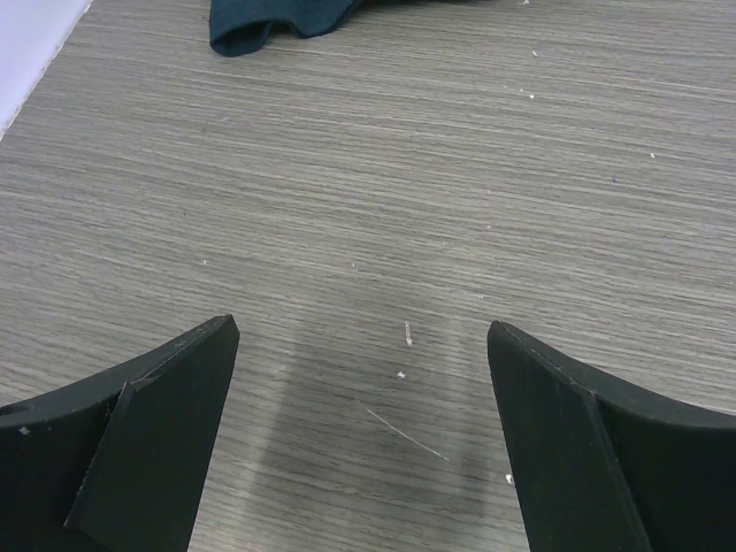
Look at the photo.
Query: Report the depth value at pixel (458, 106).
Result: Approximately 23.6 centimetres
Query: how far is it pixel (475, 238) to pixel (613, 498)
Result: Approximately 14.2 centimetres
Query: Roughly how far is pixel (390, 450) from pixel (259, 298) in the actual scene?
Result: Approximately 8.6 centimetres
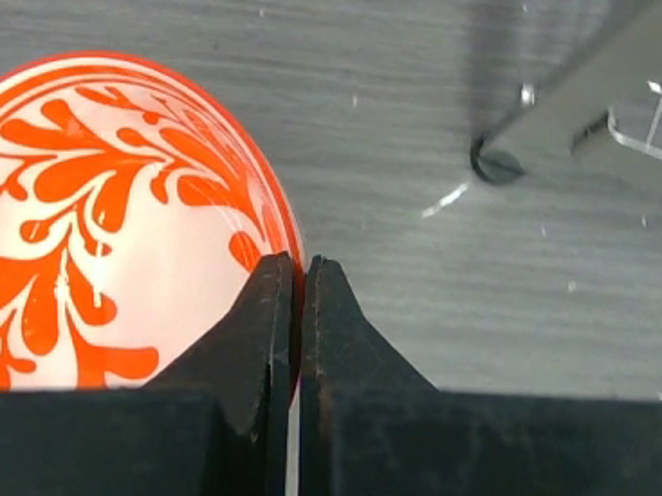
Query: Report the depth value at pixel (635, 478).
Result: Approximately 3.3 centimetres
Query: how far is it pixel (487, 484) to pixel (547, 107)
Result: Approximately 21.3 centimetres
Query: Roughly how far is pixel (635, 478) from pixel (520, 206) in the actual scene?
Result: Approximately 26.9 centimetres
